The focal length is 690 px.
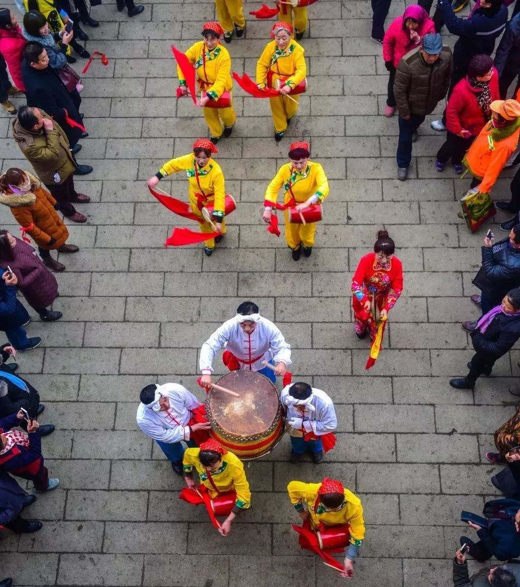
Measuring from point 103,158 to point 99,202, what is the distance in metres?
0.75

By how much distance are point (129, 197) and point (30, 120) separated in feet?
5.76

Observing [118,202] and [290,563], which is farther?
[118,202]

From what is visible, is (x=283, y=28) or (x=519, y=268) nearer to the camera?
(x=519, y=268)

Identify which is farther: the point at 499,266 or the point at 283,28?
the point at 283,28

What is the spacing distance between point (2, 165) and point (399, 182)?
544 centimetres

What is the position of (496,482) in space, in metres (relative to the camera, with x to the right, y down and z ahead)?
(2.34, 1.87, 6.77)

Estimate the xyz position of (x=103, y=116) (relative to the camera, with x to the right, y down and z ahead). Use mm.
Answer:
(-2245, -2540, 9820)

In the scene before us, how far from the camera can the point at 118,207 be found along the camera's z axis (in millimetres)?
9039

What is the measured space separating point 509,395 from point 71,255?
5514 millimetres

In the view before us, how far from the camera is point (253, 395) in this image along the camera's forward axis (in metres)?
6.34

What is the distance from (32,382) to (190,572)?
2.82m

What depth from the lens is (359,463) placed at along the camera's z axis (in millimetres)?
7207

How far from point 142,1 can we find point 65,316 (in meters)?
5.51

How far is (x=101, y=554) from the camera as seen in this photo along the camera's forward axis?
6906 millimetres

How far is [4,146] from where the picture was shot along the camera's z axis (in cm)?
965

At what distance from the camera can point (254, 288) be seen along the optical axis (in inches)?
328

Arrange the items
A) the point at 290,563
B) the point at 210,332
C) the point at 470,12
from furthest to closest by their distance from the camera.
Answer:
the point at 470,12 > the point at 210,332 > the point at 290,563

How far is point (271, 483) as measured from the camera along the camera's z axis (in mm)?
7191

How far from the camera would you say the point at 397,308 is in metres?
8.11

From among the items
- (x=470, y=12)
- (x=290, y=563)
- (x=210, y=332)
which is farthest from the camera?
(x=470, y=12)

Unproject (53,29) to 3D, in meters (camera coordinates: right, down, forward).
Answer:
(-2.81, -3.61, 9.34)

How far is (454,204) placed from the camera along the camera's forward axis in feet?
28.9
